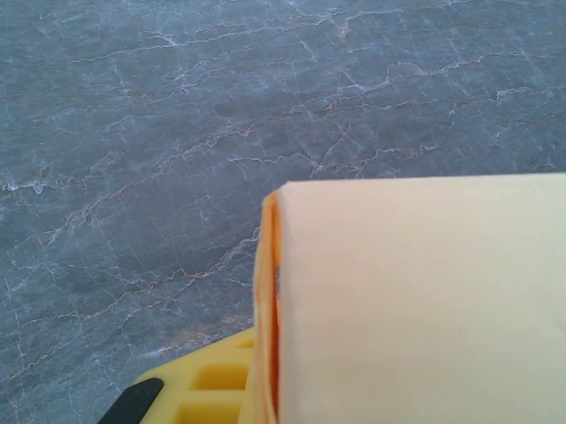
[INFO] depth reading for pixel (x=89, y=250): 0.188 m
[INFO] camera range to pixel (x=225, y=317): 0.184 m
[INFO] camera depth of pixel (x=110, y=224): 0.195 m
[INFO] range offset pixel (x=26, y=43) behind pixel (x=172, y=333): 0.059 m
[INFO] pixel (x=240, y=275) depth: 0.194 m
